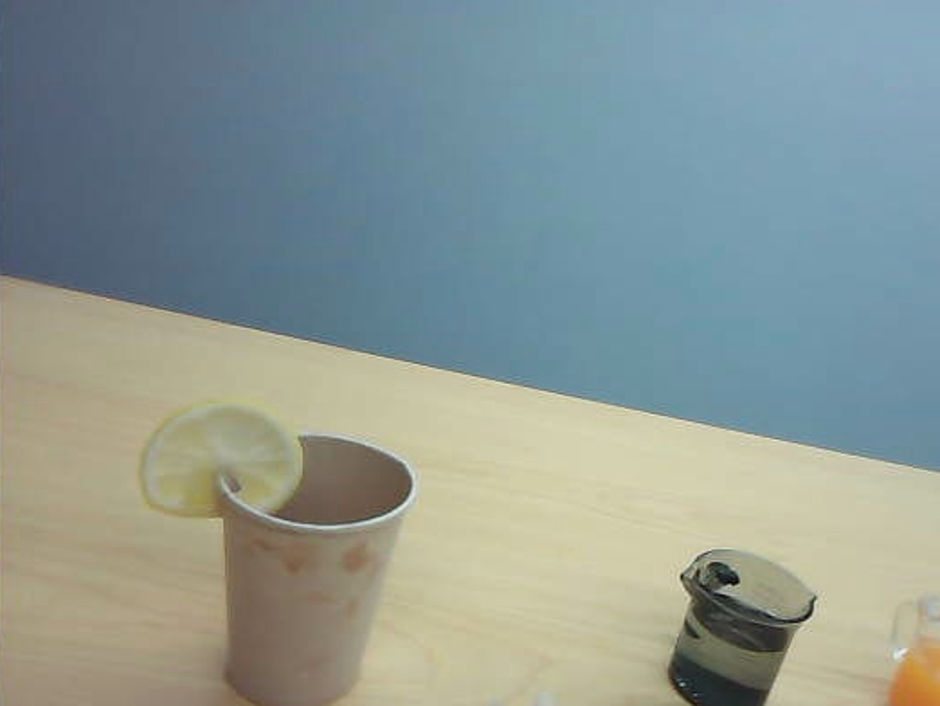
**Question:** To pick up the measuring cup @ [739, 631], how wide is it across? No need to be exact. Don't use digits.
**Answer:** Forty-eight millimetres.

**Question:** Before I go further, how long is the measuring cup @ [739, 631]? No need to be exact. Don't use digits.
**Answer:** Eighty millimetres.

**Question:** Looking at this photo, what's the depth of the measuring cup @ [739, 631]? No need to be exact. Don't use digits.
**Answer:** Three hundred seventy millimetres.

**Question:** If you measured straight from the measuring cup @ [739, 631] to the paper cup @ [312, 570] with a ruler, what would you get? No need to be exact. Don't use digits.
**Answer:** One hundred eighty-eight millimetres.

